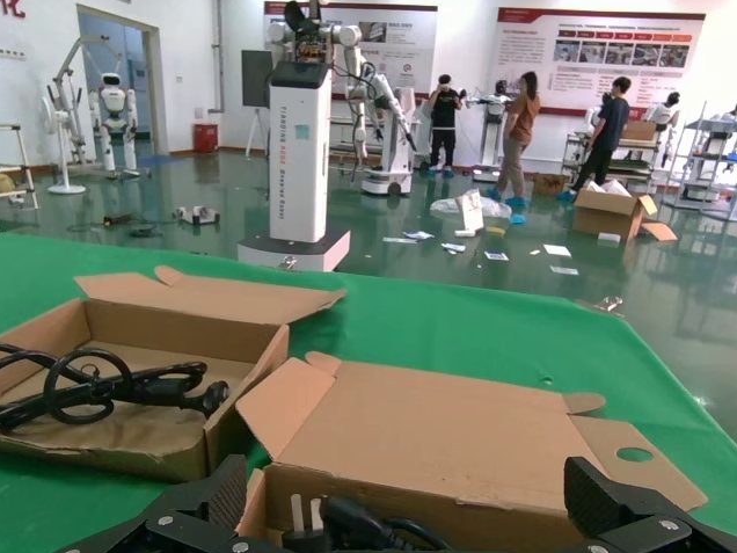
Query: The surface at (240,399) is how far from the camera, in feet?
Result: 1.2 feet.
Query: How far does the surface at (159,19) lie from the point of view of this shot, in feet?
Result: 19.2 feet.
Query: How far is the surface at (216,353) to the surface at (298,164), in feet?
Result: 7.0 feet.
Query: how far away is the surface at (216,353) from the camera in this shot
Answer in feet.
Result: 1.7 feet.
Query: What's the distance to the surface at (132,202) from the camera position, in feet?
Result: 14.6 feet.
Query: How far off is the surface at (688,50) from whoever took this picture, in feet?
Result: 18.8 feet.
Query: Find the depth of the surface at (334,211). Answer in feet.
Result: 15.3 feet.
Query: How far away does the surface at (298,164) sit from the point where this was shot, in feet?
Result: 8.2 feet.
